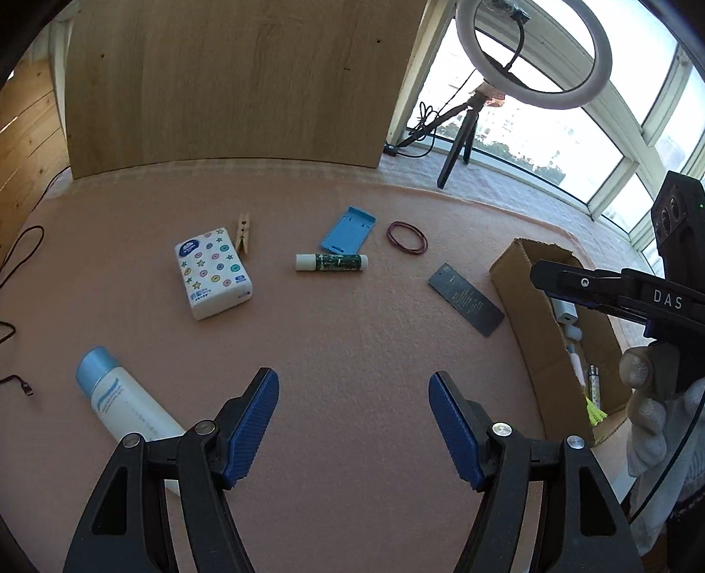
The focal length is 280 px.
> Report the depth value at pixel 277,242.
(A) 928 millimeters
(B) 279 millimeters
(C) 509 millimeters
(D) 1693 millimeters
B
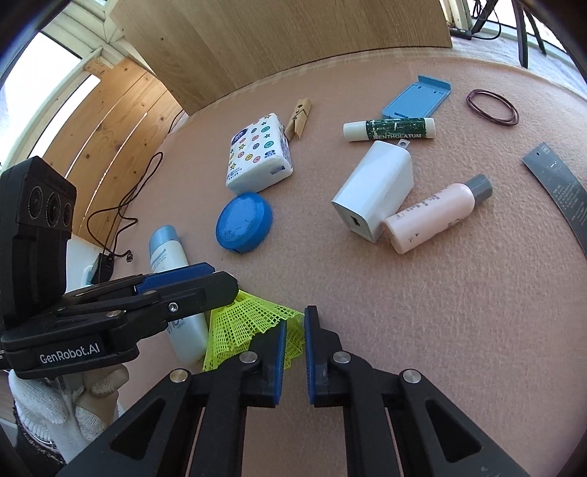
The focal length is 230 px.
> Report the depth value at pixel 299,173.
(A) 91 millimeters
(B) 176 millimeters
B
